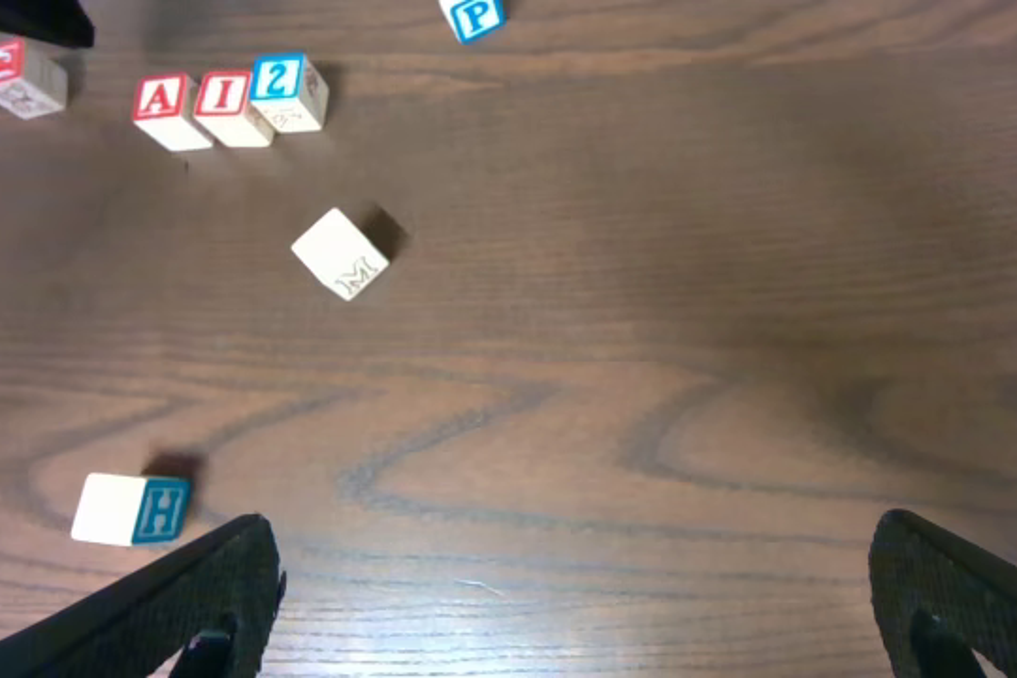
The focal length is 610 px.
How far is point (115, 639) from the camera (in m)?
0.066
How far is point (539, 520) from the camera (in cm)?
28.7
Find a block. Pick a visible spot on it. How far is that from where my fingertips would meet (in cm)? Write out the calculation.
Where the fingertips would meet: pixel (563, 560), depth ~ 9.5 cm
Block: pixel (132, 505), depth ~ 28.1 cm
Forward = object depth - fingertip depth = 28.1 - 9.5 = 18.6 cm
Right of the fingertips ~ -20.1 cm
Down from the fingertips ~ 4.4 cm
Total distance = sqrt(forward**2 + right**2 + down**2) = sqrt(18.6**2 + (-20.1)**2 + 4.4**2) = 27.7 cm
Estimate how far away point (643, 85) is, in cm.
34.6
